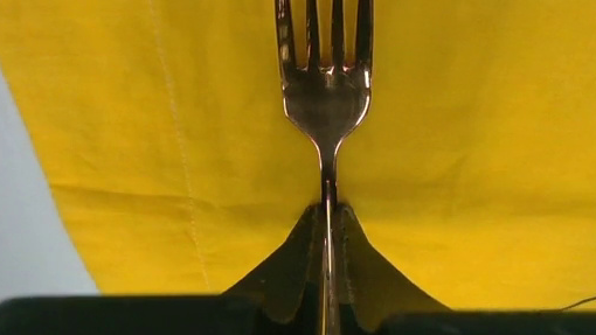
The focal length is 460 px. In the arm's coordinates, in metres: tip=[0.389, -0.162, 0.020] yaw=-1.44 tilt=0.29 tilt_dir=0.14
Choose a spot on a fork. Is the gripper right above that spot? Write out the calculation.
Fork: at (326, 93)
Going straight down, the gripper lands at: (329, 216)
Offset right in the image ≈ 0.000 m
Offset up in the image ≈ 0.047 m
Image right, in the arm's axes = (cos(yaw), sin(yaw)) = (cos(-1.44), sin(-1.44)) = (0.130, -0.991)
Image up, in the arm's axes = (-sin(yaw), cos(yaw)) = (0.991, 0.130)
Move = offset right · image right + offset up · image up = 0.000 · (0.130, -0.991) + 0.047 · (0.991, 0.130) = (0.047, 0.006) m
New position = tip + move = (0.389, -0.162) + (0.047, 0.006) = (0.436, -0.156) m
Length of the move = √(0.047² + 0.006²) = 0.047 m
Lined up (within 0.02 m)? 0.047 ≥ 0.02, so no
